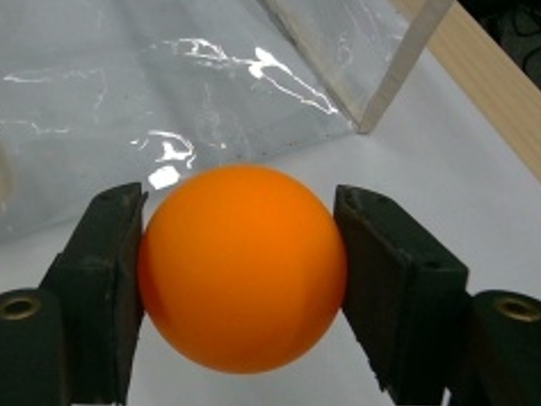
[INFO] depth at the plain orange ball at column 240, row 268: 3 inches.
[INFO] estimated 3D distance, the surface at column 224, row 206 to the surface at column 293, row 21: 11 inches.
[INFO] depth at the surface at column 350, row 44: 14 inches.
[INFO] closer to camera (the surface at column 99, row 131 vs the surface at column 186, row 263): The surface at column 186, row 263.
